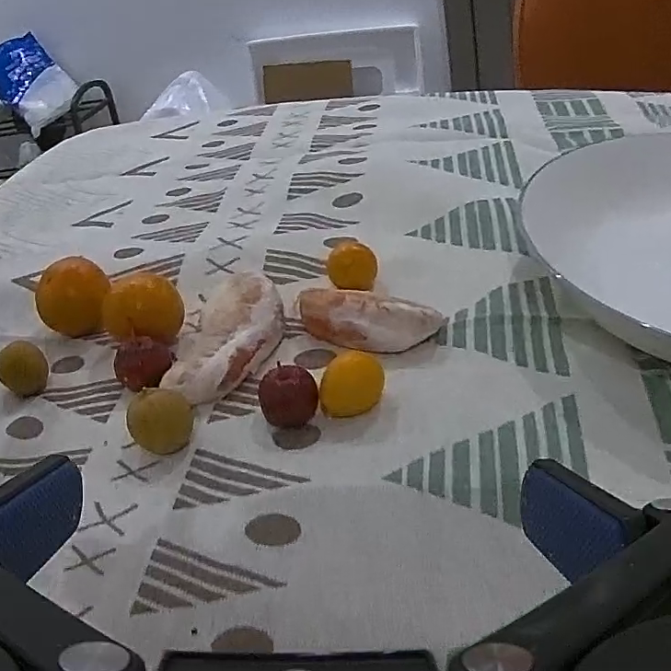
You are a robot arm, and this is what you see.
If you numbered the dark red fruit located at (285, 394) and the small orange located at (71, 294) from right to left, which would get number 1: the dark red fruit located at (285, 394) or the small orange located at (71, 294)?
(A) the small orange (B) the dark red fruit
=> B
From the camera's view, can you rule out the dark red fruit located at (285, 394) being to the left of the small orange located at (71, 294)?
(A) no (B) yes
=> B
